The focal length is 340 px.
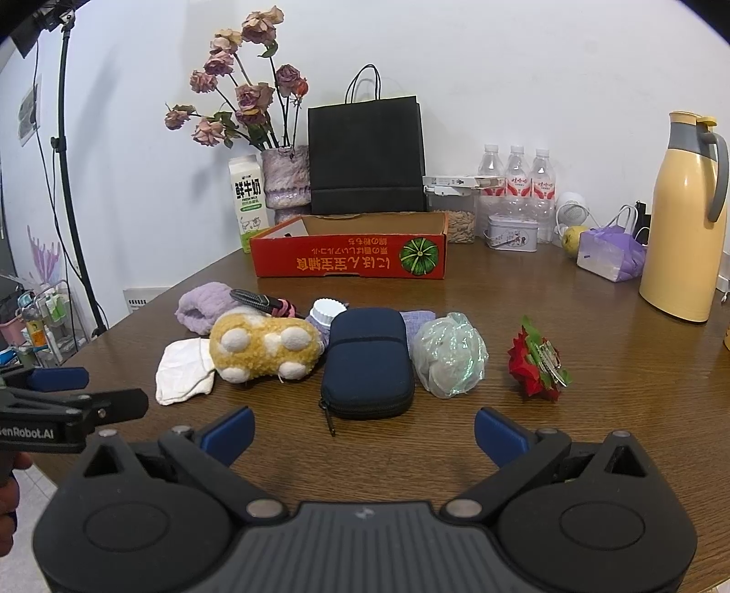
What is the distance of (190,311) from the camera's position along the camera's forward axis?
0.394 meters

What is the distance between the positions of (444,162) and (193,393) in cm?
71.2

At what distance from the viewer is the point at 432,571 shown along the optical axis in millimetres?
40

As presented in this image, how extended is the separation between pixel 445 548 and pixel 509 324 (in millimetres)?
356

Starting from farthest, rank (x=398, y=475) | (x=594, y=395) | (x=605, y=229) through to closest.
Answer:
(x=605, y=229) → (x=594, y=395) → (x=398, y=475)

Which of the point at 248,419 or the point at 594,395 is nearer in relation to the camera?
the point at 248,419

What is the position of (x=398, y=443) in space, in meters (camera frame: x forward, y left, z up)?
(0.225, -0.021, -0.079)

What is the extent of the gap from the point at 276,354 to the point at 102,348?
1.052ft

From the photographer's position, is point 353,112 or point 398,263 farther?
point 353,112

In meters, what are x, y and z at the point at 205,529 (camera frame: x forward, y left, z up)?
(0.046, 0.028, -0.034)

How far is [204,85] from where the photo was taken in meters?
0.554

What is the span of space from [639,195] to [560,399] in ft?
2.453

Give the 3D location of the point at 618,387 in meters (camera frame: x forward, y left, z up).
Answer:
(0.245, -0.231, -0.054)

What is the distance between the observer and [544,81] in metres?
0.546

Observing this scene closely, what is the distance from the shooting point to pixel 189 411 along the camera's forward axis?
0.262 metres

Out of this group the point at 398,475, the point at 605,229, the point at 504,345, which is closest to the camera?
the point at 398,475

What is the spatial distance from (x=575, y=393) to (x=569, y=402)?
16 mm

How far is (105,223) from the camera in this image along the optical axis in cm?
102.2

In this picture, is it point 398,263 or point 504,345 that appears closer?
point 504,345

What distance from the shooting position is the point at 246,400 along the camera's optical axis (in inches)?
10.80

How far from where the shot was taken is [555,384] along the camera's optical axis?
0.234 metres

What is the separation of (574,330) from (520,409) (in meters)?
0.168

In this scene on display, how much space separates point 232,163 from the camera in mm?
676
